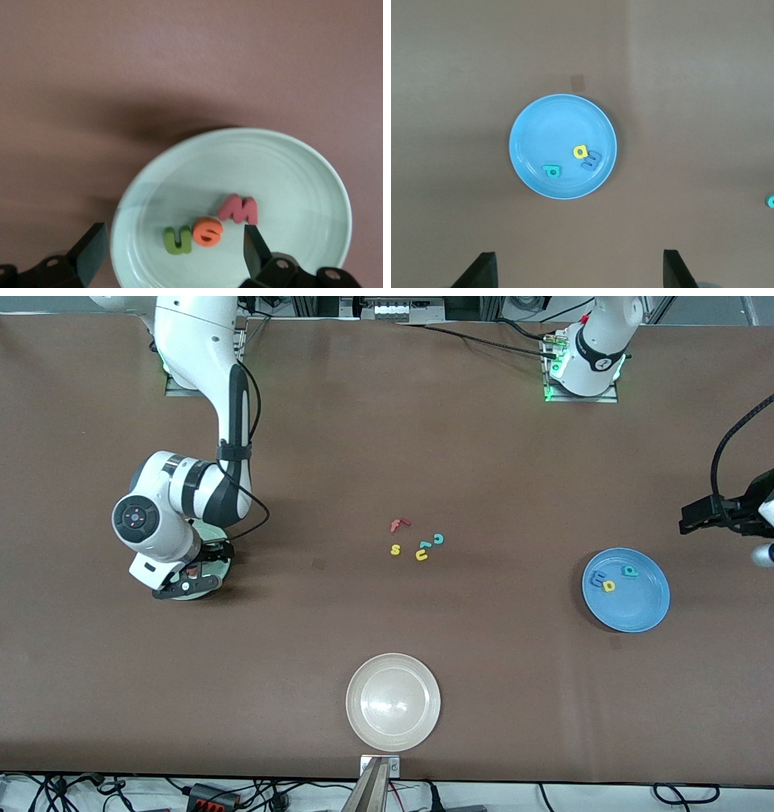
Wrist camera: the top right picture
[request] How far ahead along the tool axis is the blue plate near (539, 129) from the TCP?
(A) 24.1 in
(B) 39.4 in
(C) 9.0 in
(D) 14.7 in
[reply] (D)
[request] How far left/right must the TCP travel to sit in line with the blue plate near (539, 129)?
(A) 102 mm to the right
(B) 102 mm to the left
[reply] (B)
